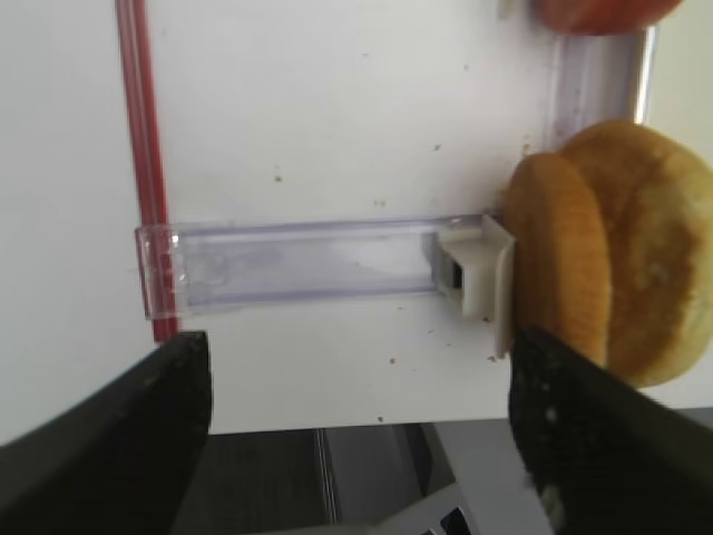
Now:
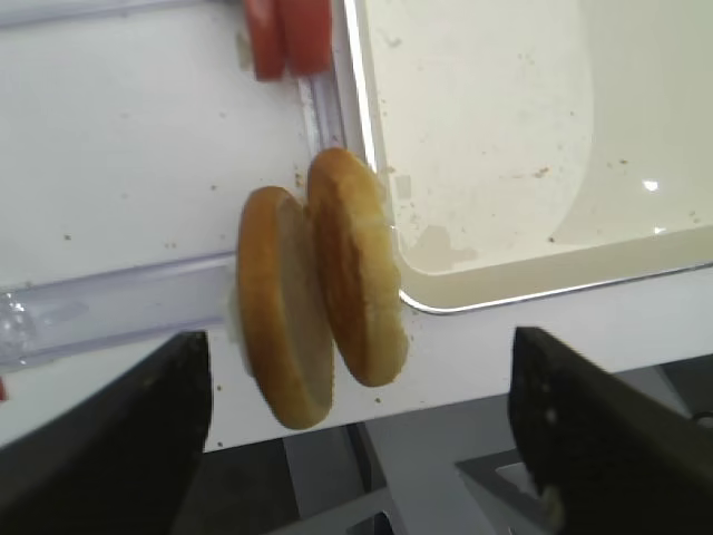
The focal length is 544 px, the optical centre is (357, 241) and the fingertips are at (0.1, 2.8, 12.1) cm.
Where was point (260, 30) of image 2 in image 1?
out of view
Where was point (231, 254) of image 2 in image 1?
[449, 220]
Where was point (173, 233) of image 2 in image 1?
[384, 191]
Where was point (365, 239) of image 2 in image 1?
[708, 226]
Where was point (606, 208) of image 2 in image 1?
out of view
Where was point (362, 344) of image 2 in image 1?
[655, 341]
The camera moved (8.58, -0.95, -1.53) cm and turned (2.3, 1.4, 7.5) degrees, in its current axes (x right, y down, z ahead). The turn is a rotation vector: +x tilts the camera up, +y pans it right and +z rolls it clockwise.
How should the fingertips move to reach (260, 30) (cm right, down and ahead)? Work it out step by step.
Match in image 1: out of view, so can't triangulate
Depth ≈ 17.4 cm
Right of the camera = (x - centre x) * depth / focal length = (260 - 357) * 17.4 / 544 = -3.1 cm
Down from the camera = (y - centre y) * depth / focal length = (30 - 241) * 17.4 / 544 = -6.7 cm
Offset = (right, down, depth) - fingertips = (-3.1, -6.7, 17.4) - (0.1, 2.8, 12.1) = (-3.2, -9.5, 5.3) cm
If I closed now, would that point be between the fingertips? no
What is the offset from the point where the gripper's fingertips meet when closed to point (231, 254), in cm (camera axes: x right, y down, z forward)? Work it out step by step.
Match in image 1: (449, 220)
Lens distortion: small
Without the rotation = (449, 220) rotated by (-2.3, -1.4, -7.5) degrees = (433, 231)
Parallax in x = 433 - 231 = 202 px
Pixels from centre = 433 - 357 = 76 px
Depth = (focal length * move right - pixels from centre * move ahead) / parallax = (544 * 8.58 - 76 * (-1.53)) / 202 = (4667.52 - (-116.28)) / 202 = 4783.8 / 202 = 23.7 cm
Right of the camera = (x - centre x) * depth / focal length = (231 - 357) * 23.7 / 544 = -5.5 cm
Down from the camera = (y - centre y) * depth / focal length = (254 - 241) * 23.7 / 544 = 0.6 cm
Offset = (right, down, depth) - fingertips = (-5.5, 0.6, 23.7) - (0.1, 2.8, 12.1) = (-5.6, -2.2, 11.6) cm
If I closed now, would that point be between the fingertips? no
